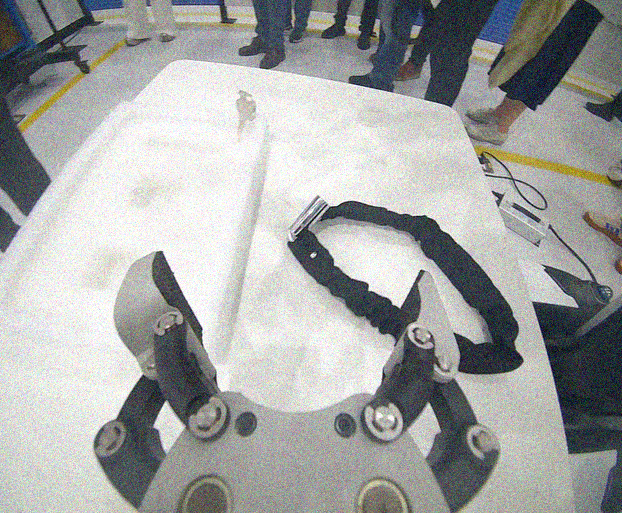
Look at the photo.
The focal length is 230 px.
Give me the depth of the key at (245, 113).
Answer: I'd estimate 27.9 cm.
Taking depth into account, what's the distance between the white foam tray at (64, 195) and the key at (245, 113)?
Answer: The distance is about 21.5 cm.
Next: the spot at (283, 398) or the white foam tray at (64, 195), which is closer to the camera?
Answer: It looks like the spot at (283, 398) is nearer.
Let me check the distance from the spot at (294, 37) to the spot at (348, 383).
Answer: It comes to 267.5 cm.
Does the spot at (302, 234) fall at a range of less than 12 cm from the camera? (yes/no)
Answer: No.
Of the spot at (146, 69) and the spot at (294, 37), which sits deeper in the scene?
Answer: Probably the spot at (294, 37).
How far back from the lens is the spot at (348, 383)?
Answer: Depth: 20.2 cm.
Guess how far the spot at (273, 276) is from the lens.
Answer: Maybe 24.5 cm.
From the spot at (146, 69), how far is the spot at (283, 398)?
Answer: roughly 240.1 cm
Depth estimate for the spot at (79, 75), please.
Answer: Close to 159.3 cm.
